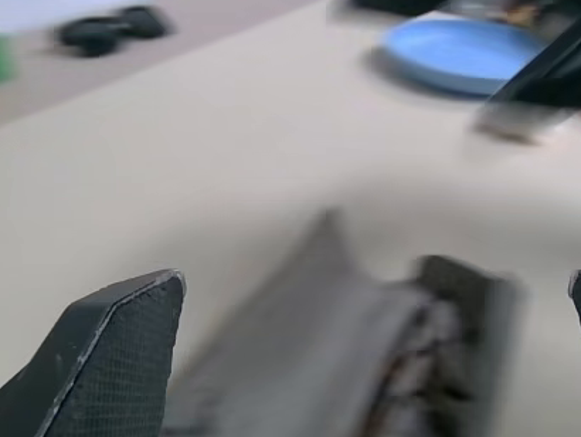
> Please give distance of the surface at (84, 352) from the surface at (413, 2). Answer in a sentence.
A straight line from the surface at (84, 352) to the surface at (413, 2) would be 19cm long.
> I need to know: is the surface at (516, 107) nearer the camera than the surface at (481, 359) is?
yes
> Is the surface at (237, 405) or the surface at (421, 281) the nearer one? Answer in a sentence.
Between the surface at (421, 281) and the surface at (237, 405), the nearer to the camera turns out to be the surface at (237, 405).
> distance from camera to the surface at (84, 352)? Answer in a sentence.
Relative to the camera, the surface at (84, 352) sits at a depth of 7cm.
